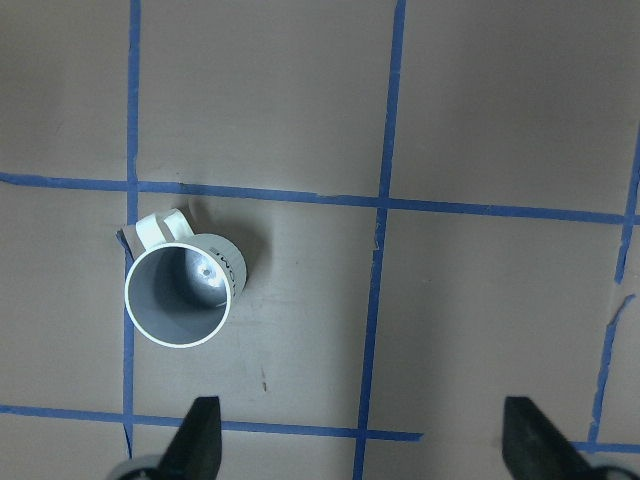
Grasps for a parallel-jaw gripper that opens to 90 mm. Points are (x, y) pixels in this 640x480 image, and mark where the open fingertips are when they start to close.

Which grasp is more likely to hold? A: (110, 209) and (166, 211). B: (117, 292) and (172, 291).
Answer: B

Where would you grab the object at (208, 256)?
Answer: [[186, 225], [242, 315]]

